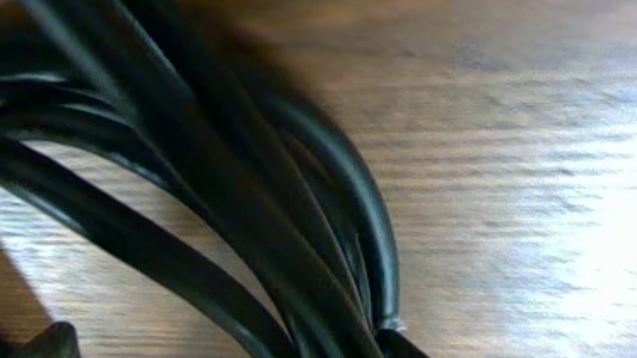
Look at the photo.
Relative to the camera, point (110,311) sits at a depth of 0.117 m.
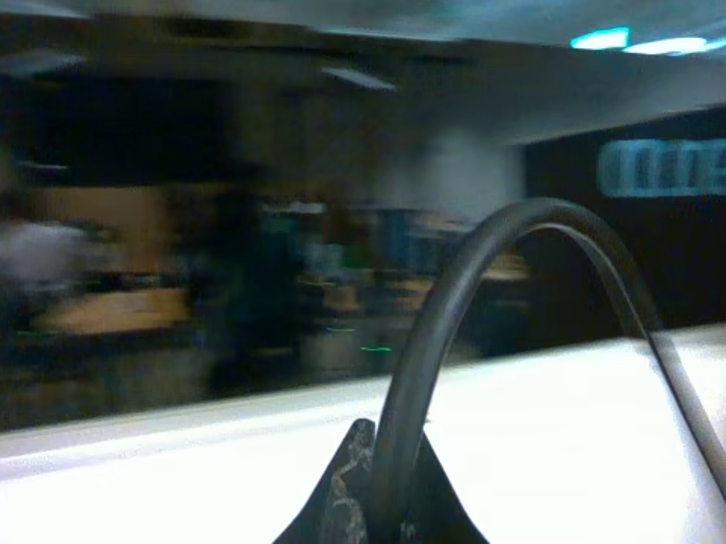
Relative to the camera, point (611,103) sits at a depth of 0.867 m.
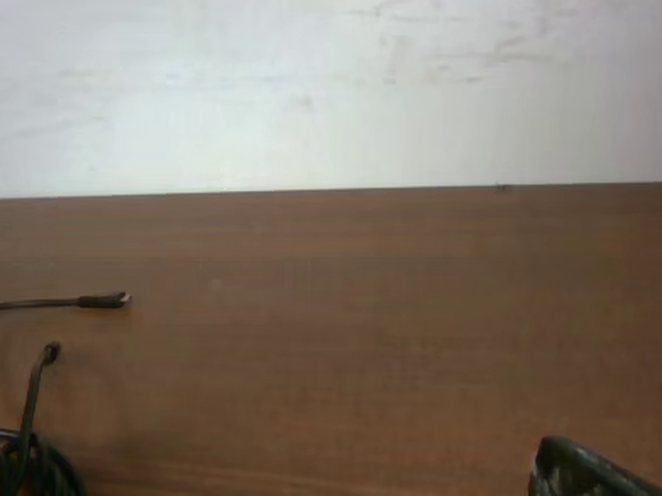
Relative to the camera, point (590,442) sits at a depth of 0.313 m.
